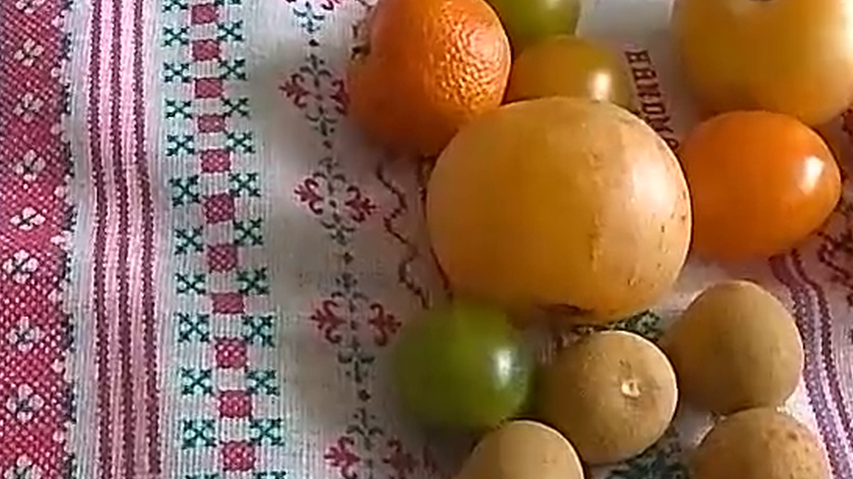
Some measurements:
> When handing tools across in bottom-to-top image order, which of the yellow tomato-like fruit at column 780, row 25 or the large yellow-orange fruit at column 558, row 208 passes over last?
The yellow tomato-like fruit.
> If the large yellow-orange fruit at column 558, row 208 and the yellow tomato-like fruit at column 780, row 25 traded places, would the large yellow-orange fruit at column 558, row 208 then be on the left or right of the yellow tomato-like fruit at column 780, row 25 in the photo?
Right.
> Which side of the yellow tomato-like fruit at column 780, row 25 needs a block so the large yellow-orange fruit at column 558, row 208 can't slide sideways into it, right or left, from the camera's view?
Left.
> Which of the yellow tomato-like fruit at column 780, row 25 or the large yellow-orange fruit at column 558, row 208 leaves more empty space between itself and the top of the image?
The large yellow-orange fruit.
